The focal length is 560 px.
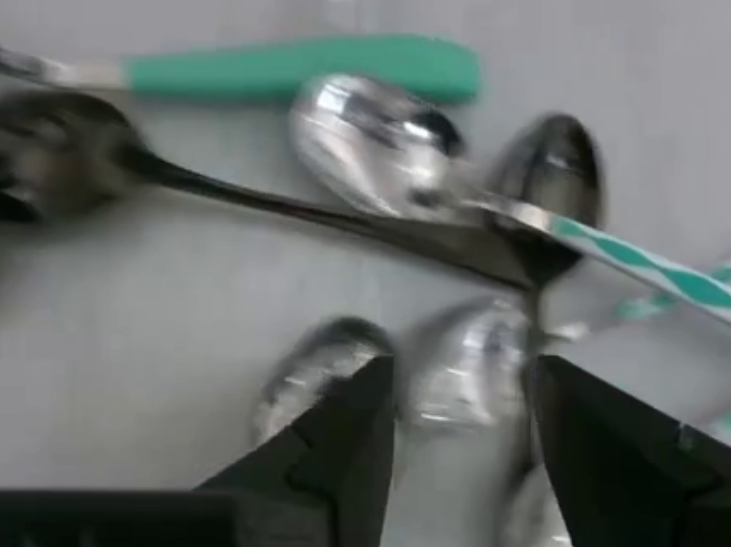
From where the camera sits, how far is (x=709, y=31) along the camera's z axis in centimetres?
22.3

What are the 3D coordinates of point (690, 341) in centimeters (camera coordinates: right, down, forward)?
(11.4, 2.4, 18.4)

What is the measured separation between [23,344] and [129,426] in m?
0.034

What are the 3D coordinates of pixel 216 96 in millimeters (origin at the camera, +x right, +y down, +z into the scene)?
(-43, -51, 165)

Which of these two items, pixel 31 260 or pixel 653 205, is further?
pixel 653 205

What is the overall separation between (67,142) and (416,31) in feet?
0.383

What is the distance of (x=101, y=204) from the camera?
0.151 meters

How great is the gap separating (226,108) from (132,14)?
0.041 m

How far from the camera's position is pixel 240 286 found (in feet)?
0.529

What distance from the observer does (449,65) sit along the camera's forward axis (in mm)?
179

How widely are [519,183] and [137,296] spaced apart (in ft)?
0.385

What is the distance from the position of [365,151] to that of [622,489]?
117mm

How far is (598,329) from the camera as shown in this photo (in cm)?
17.8

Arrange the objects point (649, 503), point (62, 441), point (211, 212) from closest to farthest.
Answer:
point (649, 503) → point (62, 441) → point (211, 212)

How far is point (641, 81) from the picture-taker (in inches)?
8.21

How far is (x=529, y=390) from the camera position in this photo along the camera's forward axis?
0.166m

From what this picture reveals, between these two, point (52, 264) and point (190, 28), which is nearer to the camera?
point (52, 264)

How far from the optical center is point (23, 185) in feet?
0.470

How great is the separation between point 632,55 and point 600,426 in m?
0.189

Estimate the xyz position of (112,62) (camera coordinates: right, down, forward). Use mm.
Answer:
(-73, -61, 166)

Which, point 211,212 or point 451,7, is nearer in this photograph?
point 211,212

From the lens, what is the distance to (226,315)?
15.8 centimetres

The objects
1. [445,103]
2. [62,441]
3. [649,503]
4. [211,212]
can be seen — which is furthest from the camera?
[445,103]
